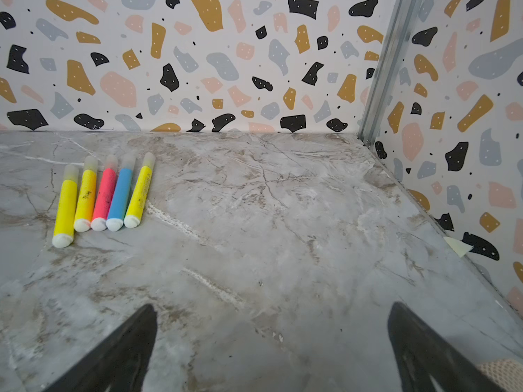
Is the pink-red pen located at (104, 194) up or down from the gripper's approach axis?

Down.

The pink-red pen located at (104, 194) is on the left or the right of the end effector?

Left.

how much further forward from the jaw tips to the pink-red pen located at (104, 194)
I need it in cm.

18.0 cm.

